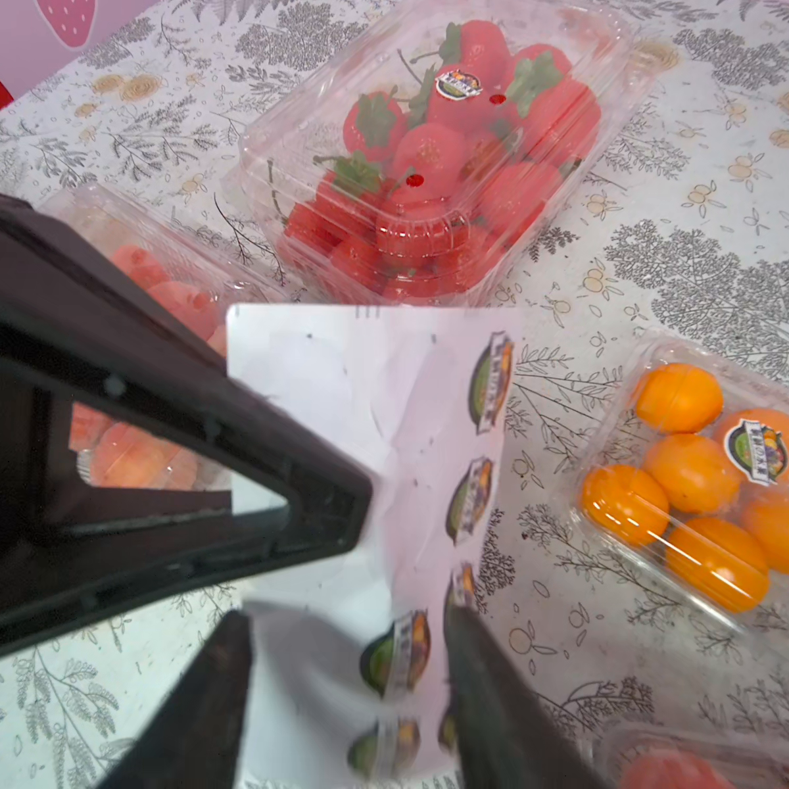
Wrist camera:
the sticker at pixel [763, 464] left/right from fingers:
16.0 cm to the right
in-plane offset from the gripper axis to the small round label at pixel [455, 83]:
5.2 cm to the right, 11.5 cm up
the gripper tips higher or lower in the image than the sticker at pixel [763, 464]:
lower
